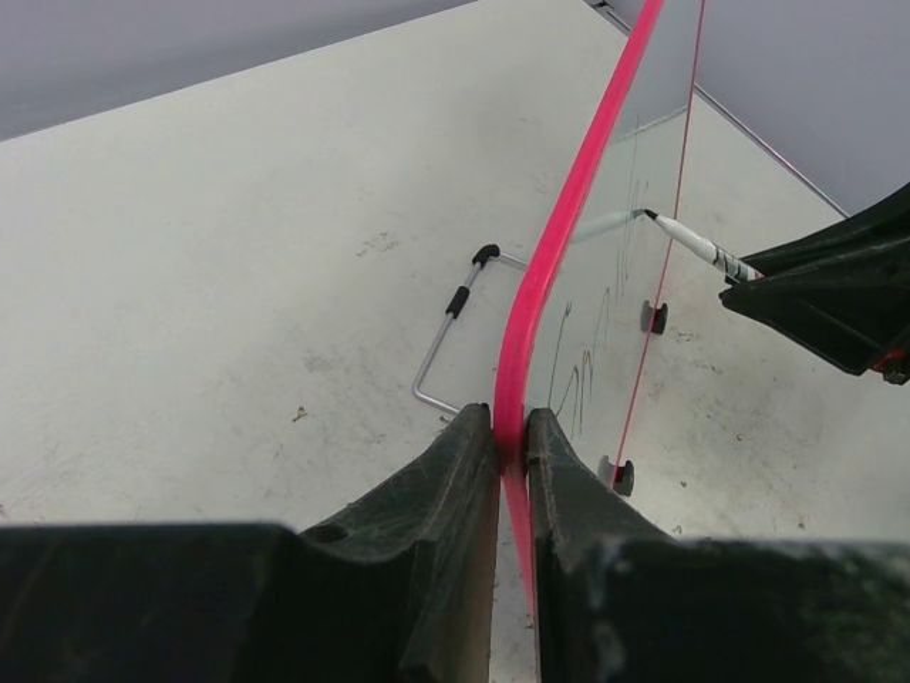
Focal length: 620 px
1. What's the left-right separation from the fingertips to the marker at column 696, row 242?
88 mm to the right
2. Along the approach direction, how far is the marker at column 696, row 242 past the fingertips?
around 163 mm
